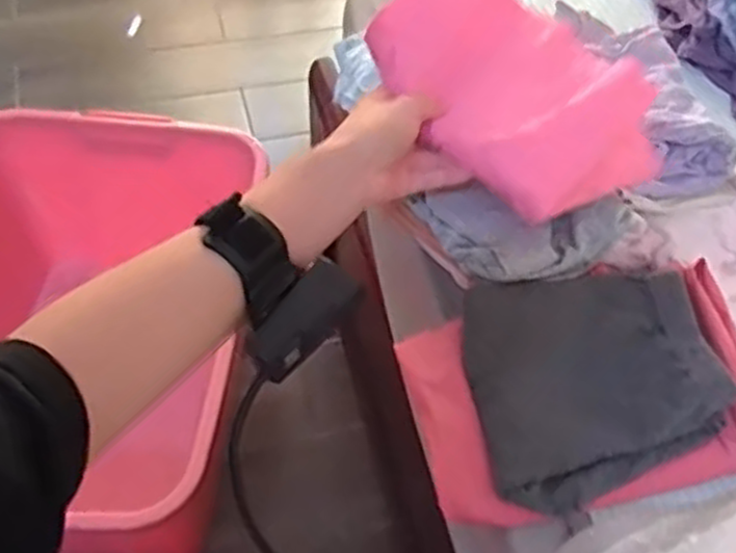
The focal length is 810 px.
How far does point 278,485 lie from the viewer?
44.67 inches

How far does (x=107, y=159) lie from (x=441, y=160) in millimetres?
730

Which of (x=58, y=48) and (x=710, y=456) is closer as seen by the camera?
(x=710, y=456)

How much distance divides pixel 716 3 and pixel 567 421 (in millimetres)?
525

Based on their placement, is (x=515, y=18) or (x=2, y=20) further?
(x=2, y=20)

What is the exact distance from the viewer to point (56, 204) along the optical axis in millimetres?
1151

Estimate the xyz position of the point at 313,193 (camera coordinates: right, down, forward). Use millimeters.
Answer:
(-32, -49, 482)

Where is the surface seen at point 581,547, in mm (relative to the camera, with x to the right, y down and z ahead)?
(143, 181, 538)

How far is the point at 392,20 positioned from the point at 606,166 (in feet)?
0.596

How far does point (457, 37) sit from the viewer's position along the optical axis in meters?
0.585

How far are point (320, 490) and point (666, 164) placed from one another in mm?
651

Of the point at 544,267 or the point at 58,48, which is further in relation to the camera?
the point at 58,48

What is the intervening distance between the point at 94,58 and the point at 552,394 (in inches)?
54.39

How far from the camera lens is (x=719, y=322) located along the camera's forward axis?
57.5cm

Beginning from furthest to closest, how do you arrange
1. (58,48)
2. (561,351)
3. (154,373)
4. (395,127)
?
(58,48) > (561,351) > (395,127) > (154,373)

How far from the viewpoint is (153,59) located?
1.670m

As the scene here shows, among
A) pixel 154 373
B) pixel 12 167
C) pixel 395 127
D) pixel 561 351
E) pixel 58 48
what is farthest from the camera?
pixel 58 48

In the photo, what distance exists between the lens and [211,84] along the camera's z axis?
5.499 feet

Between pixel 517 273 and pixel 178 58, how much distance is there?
129.8 cm

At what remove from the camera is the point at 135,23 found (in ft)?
5.475

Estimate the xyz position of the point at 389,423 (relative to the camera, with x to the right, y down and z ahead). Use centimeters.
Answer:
(3.0, 19.5, 108.5)

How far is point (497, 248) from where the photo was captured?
582 millimetres

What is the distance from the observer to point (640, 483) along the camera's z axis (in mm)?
560
